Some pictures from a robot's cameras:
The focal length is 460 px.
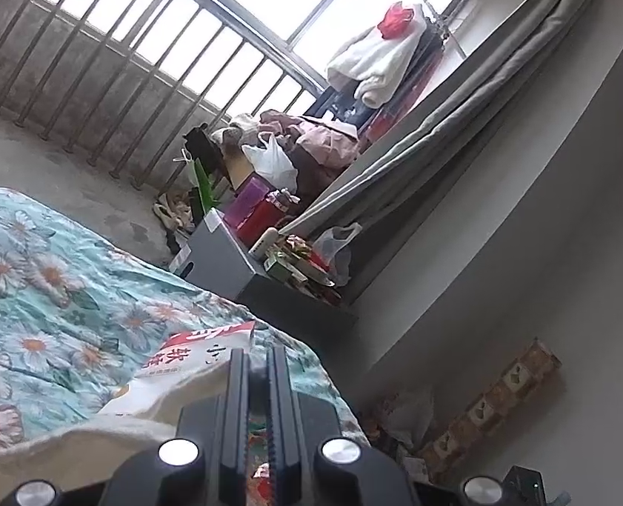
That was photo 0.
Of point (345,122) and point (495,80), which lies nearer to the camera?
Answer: point (495,80)
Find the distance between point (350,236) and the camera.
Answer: about 5.3 feet
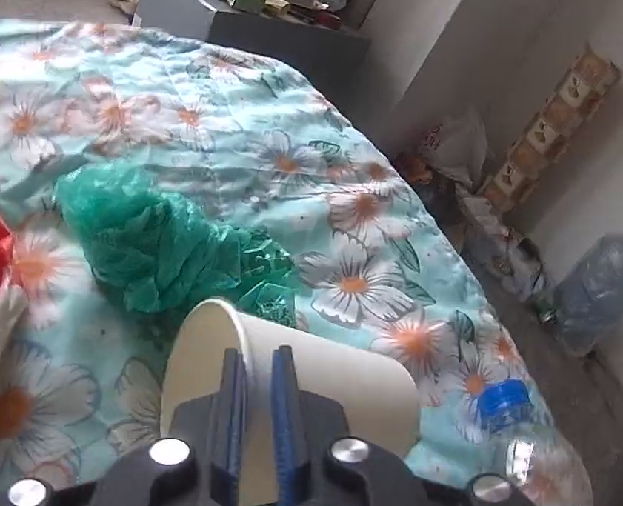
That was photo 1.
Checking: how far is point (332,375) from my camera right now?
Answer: about 0.5 feet
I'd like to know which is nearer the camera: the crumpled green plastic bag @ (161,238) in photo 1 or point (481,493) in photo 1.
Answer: point (481,493) in photo 1
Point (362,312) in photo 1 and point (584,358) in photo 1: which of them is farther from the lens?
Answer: point (584,358) in photo 1
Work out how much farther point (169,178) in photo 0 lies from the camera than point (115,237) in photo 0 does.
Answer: about 2.3 feet
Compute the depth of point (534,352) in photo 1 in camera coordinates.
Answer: about 4.2 feet
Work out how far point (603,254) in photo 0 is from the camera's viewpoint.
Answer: about 5.8 feet
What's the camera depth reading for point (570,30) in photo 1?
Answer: about 4.5 feet
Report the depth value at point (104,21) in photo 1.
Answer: about 5.0 feet
